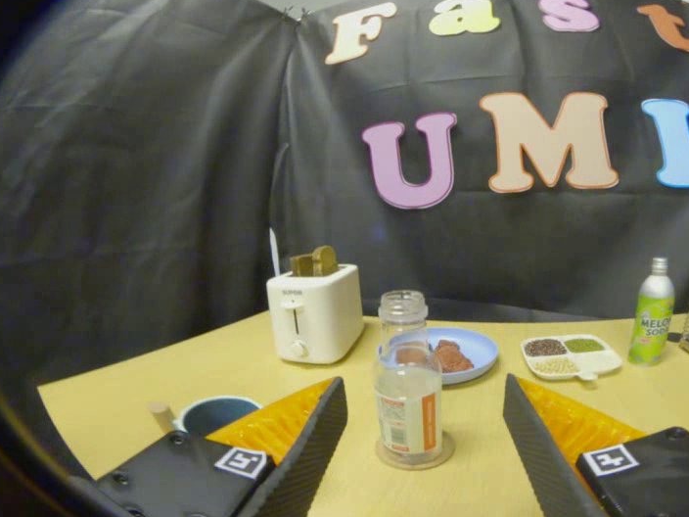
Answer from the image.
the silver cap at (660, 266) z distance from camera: 11 inches
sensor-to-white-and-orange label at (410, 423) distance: 9 inches
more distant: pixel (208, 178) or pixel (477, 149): Pixel (208, 178)
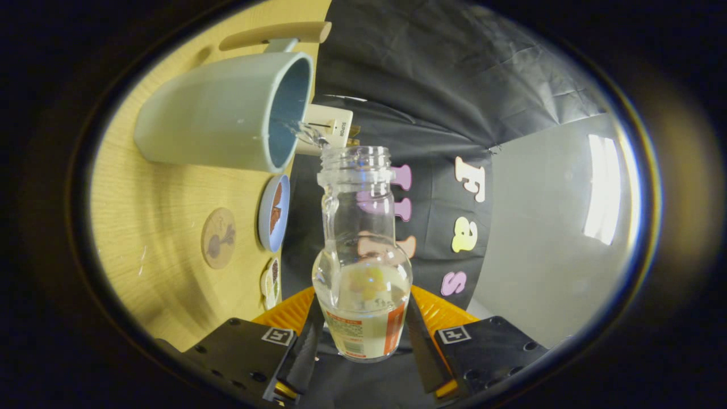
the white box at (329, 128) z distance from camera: 14 inches
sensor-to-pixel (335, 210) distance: 4 inches
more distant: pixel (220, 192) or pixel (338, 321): Pixel (220, 192)
